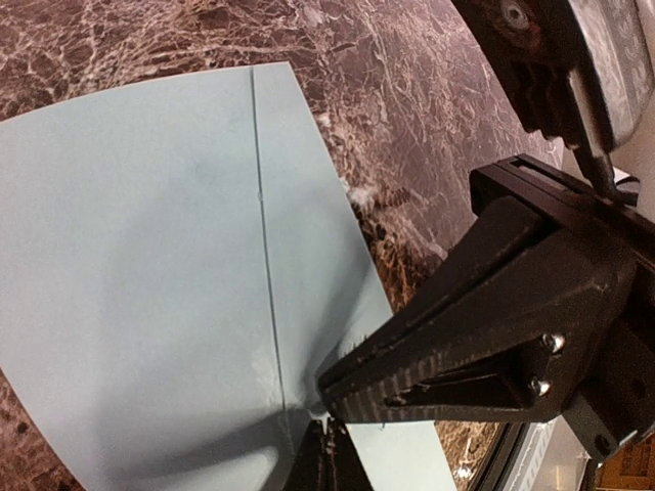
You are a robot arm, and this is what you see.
The distance between the camera and pixel column 493, row 97 comes out to 25.5 cm.
The distance between the camera and pixel column 277, row 50 comes out to 11.0 cm.
The distance between the camera and pixel column 328, row 304 comes out to 10.7 cm.
The distance between the camera and pixel column 514, row 319 comes out to 7.0 cm.
The distance between the camera and pixel column 361, row 389 comes out to 8.6 cm.
